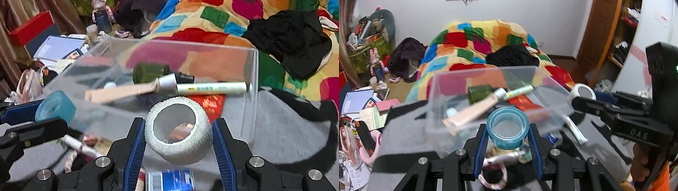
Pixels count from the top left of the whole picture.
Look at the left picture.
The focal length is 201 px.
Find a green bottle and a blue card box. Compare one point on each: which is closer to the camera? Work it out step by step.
Green bottle: pixel (151, 72), depth ~ 31.0 cm
Blue card box: pixel (170, 182), depth ~ 18.5 cm
Comparison: 18.5 < 31.0
Answer: blue card box
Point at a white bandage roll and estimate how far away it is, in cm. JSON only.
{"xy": [181, 151], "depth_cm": 10.0}
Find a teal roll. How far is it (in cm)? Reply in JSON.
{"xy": [55, 109], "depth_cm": 14.5}
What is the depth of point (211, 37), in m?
0.552
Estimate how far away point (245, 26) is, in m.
0.727
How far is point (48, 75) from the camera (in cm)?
66.8
